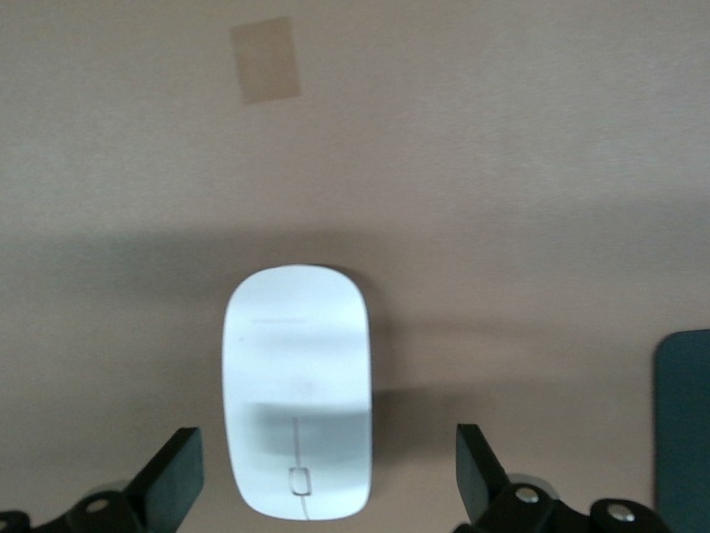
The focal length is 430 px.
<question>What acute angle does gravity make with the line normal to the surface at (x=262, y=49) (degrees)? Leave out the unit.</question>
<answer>0</answer>
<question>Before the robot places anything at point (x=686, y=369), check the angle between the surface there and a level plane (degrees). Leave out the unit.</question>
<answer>1</answer>
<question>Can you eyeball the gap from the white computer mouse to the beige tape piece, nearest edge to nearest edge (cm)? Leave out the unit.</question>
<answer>6.4</answer>
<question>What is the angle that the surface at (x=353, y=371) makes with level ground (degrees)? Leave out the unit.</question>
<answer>6</answer>
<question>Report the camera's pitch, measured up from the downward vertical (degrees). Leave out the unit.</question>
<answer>9</answer>
